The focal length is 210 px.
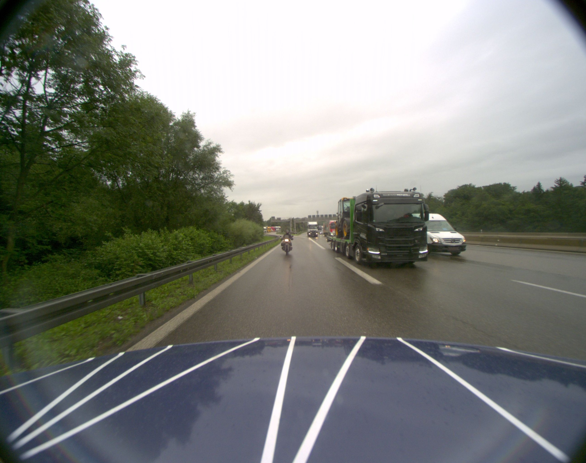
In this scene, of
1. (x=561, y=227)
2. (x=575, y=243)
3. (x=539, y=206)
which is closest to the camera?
(x=575, y=243)

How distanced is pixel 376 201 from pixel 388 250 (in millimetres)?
2032

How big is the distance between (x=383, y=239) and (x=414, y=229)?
1.34m

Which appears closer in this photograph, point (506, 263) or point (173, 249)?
point (506, 263)

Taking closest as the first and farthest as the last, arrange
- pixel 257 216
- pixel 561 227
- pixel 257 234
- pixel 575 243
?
pixel 575 243, pixel 257 234, pixel 257 216, pixel 561 227

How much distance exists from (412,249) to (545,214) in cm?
10888

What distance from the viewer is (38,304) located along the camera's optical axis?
6.60 metres

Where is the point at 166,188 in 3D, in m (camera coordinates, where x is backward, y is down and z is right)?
(-19.43, -4.30, -12.06)

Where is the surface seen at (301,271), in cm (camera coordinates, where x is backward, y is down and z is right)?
(-875, 159, 32)

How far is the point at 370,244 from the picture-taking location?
26.6 ft

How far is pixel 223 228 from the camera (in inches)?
977

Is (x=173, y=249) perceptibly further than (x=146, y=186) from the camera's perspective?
No

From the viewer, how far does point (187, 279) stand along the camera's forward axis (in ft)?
17.8

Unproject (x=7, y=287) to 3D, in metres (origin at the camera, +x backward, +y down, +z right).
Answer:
(-6.31, 1.66, -8.79)

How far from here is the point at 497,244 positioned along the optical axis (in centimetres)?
1845

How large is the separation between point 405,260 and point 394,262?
19.3 inches

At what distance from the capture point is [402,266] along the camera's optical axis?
804 cm

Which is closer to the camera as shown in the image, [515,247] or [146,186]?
[515,247]

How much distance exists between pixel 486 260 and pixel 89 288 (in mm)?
17717

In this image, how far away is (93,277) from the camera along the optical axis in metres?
8.73

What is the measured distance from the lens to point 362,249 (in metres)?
9.12

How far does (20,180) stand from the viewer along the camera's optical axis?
6.34 m

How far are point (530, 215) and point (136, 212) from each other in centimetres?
11566
